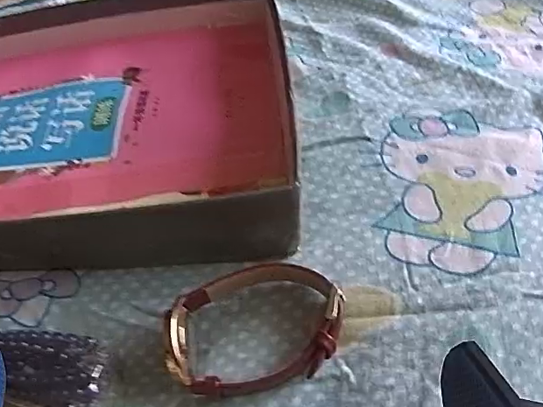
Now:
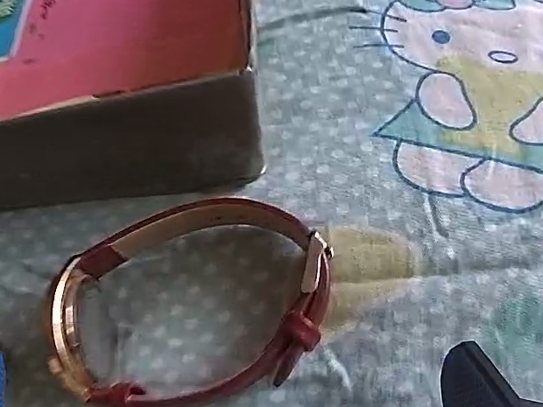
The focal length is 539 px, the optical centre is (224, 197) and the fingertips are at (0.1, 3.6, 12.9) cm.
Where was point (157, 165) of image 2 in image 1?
[226, 243]
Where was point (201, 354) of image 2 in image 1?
[259, 362]
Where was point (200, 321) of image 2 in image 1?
[258, 341]
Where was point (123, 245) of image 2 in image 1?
[211, 292]
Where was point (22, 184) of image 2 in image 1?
[129, 251]
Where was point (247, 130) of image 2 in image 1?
[290, 222]
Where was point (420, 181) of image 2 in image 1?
[401, 256]
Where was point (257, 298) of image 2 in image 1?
[295, 327]
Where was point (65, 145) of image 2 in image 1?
[161, 227]
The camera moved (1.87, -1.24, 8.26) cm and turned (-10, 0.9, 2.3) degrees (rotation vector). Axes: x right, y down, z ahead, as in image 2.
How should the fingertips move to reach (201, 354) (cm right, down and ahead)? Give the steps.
In image 1: (259, 362)
Lens distortion: small
With the camera's turn undone = (259, 362) rotated by (10, -0.9, -2.3) degrees = (254, 262)
Parallax in y = 262 - 354 = -92 px
Pixels from centre = 262 - 197 = 65 px
Depth = (focal length × move down - pixels from centre × move ahead) / parallax = (539 × (-1.24) - 65 × 8.26) / (-92) = (-668.36 - 536.9) / (-92) = -1205.26 / (-92) = 13.1 cm
Right of the camera = (x - centre x) × depth / focal length = (201 - 224) × 13.1 / 539 = -0.6 cm
Down from the camera = (y - centre y) × depth / focal length = (354 - 197) × 13.1 / 539 = 3.8 cm
From the fingertips = (right, down, depth) - fingertips = (-0.6, 3.8, 13.1) - (0.1, 3.6, 12.9) = (-0.7, 0.2, 0.2) cm
Would closing now pinch that exact spot? yes
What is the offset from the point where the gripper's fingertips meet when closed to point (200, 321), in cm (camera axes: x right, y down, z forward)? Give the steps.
In image 1: (258, 341)
Lens distortion: small
With the camera's turn undone = (258, 341) rotated by (10, -0.9, -2.3) degrees = (252, 242)
Parallax in y = 242 - 321 = -79 px
Pixels from centre = 242 - 197 = 45 px
Depth = (focal length × move down - pixels from centre × move ahead) / parallax = (539 × (-1.24) - 45 × 8.26) / (-79) = (-668.36 - 371.7) / (-79) = -1040.06 / (-79) = 13.2 cm
Right of the camera = (x - centre x) × depth / focal length = (200 - 224) × 13.2 / 539 = -0.6 cm
Down from the camera = (y - centre y) × depth / focal length = (321 - 197) × 13.2 / 539 = 3.0 cm
From the fingertips = (right, down, depth) - fingertips = (-0.6, 3.0, 13.2) - (0.1, 3.6, 12.9) = (-0.7, -0.6, 0.3) cm
Would closing now pinch that exact spot? yes
